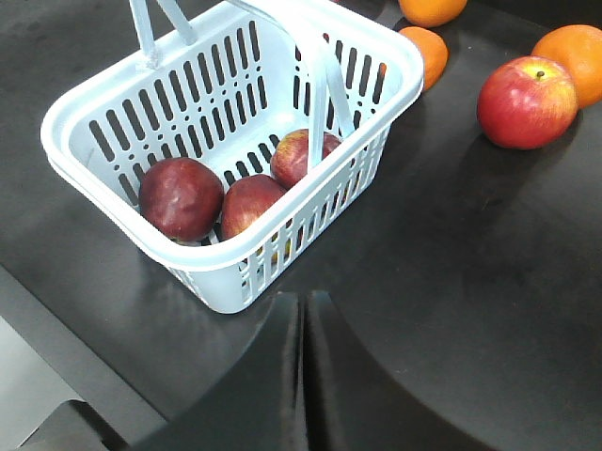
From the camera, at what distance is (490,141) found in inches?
20.31

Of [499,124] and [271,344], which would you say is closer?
[271,344]

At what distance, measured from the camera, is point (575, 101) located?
0.441m

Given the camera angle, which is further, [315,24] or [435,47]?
[435,47]

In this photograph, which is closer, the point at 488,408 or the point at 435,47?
the point at 488,408

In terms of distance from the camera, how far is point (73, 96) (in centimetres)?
35.0

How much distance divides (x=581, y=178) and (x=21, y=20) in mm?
738

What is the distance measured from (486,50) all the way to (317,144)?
431 mm

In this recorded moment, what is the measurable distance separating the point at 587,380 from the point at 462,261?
0.435 feet

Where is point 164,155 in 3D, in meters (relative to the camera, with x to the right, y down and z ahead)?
(-0.136, -0.058, 0.465)

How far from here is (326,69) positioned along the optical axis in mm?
258

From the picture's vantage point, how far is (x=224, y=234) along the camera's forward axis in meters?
0.402

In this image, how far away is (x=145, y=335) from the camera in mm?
396

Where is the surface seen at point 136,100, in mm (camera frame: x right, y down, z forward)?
(-134, -92, 383)

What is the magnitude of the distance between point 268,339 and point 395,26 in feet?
2.081

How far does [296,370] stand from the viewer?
3.54 inches

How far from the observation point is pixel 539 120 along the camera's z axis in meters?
0.443

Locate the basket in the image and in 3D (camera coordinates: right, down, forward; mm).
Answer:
(403,54), at (84, -132, 393)
